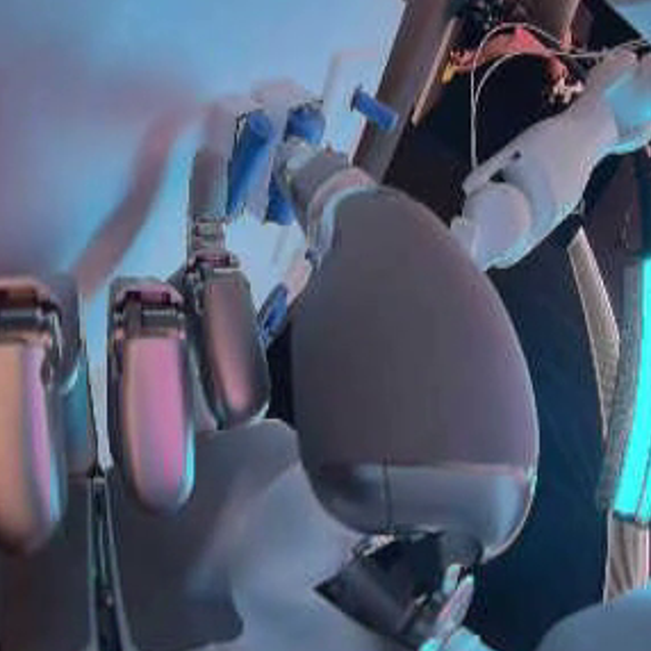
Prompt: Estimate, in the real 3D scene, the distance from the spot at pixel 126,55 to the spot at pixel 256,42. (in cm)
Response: 7.0

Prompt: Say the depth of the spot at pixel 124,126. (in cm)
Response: 8.1

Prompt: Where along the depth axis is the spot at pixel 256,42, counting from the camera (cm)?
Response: 11.4

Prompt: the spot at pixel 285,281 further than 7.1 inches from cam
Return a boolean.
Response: True

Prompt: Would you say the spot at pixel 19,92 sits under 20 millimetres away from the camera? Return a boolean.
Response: False

